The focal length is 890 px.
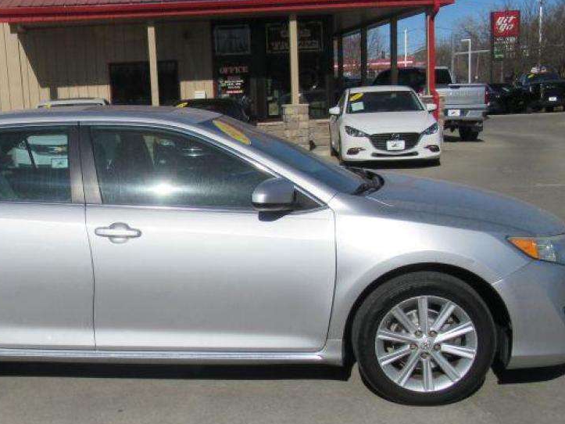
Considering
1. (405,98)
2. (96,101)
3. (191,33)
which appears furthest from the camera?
(191,33)

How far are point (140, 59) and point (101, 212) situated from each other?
17.0 meters

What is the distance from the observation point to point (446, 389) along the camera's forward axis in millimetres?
4691

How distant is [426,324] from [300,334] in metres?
0.64

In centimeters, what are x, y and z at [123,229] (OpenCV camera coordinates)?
(-83, 9, 456)

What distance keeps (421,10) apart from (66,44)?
824cm

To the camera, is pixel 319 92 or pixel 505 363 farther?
pixel 319 92

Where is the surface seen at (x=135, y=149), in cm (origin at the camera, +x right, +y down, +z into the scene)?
(-80, -34, 480)

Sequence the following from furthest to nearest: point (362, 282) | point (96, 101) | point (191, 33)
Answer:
point (191, 33) > point (96, 101) > point (362, 282)

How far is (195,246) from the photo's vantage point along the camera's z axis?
14.9 ft

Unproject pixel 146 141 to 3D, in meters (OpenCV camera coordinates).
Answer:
(-0.74, -0.38, 4.81)

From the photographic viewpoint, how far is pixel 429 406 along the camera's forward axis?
472cm

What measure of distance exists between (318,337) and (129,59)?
57.0 ft

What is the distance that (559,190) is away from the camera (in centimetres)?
1334

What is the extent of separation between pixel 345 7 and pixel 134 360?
15673 mm

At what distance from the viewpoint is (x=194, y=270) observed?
14.9ft

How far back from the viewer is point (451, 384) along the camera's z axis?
15.4 feet

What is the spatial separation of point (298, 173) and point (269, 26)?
17.7 m

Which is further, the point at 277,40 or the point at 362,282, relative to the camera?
the point at 277,40

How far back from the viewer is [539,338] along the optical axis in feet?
15.4

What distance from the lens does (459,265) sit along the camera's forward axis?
4626 millimetres

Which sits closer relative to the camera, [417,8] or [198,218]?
[198,218]

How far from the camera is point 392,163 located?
17.6m
